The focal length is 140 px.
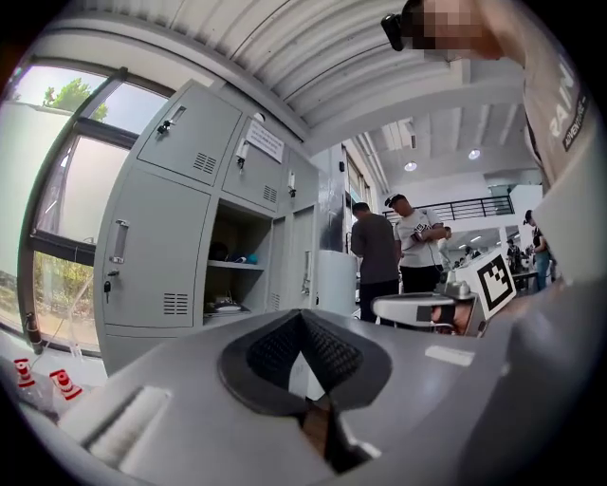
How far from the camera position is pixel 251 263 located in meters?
0.63

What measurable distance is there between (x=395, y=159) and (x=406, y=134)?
1.39m

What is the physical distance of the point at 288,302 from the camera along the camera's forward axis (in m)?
0.46

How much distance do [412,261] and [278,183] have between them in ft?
4.80

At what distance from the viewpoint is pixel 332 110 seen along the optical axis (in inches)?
54.19

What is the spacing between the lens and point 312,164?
0.92 metres

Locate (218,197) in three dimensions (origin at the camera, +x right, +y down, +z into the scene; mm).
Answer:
(-282, -148, 432)

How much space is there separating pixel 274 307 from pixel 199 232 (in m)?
0.39

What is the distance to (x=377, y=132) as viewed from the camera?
12.879 feet

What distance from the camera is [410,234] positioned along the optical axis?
1.28 m

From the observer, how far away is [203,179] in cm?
39.1

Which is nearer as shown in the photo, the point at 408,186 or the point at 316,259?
the point at 316,259

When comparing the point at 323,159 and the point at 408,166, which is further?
the point at 408,166

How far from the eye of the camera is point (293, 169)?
0.75 meters

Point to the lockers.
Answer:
[153, 257]

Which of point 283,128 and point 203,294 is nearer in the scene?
point 203,294

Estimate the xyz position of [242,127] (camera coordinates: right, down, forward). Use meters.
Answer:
(-0.263, -0.501, 0.504)

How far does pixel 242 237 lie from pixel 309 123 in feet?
5.88
